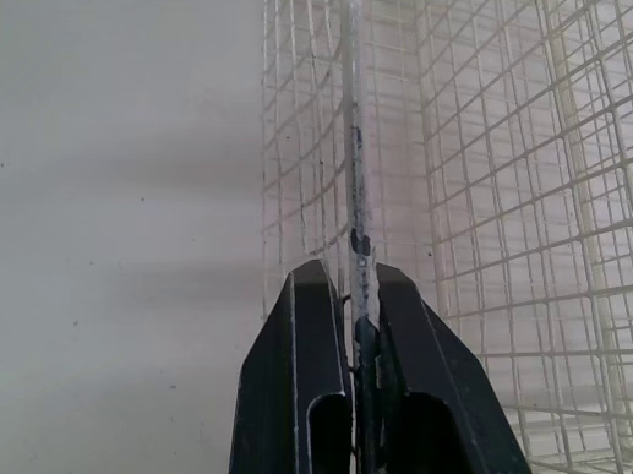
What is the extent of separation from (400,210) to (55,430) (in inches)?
5.74

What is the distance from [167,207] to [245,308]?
1.73 inches

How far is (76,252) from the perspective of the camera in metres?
0.149

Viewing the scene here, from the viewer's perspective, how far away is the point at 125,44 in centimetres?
16.9

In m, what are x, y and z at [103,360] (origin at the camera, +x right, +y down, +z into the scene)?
(-0.067, 0.038, 0.145)

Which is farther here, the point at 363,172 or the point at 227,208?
the point at 227,208

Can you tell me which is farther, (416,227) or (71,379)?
(416,227)

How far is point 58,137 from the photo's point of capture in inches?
6.07

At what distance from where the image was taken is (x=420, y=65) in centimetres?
22.1

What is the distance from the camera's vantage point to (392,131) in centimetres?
20.7

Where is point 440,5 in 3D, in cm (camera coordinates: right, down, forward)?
(5.9, -11.0, 23.4)

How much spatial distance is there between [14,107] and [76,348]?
3.17 inches

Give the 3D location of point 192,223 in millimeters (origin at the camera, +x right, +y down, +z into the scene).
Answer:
(-43, -5, 165)

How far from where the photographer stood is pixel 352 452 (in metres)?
0.065

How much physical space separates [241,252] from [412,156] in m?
0.087

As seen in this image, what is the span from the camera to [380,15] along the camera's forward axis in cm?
22.0

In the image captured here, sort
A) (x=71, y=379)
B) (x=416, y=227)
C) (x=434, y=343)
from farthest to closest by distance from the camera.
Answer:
(x=416, y=227) → (x=71, y=379) → (x=434, y=343)

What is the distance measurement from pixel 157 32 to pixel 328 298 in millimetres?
143

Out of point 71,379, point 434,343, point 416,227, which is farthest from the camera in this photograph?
point 416,227

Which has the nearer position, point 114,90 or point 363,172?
point 363,172

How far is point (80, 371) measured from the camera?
0.142m

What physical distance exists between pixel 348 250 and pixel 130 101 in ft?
0.402

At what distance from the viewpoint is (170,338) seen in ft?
0.505
